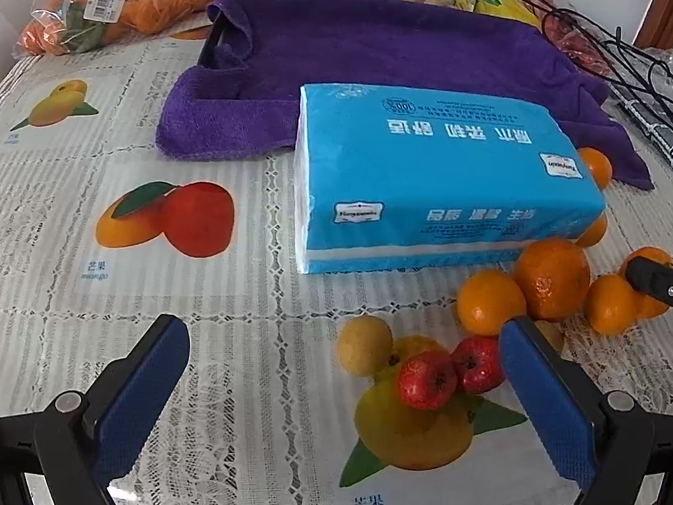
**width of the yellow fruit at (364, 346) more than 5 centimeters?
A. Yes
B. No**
B

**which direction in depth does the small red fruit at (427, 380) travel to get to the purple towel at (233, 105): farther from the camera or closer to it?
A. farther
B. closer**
A

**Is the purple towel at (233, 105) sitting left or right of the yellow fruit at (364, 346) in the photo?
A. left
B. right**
A

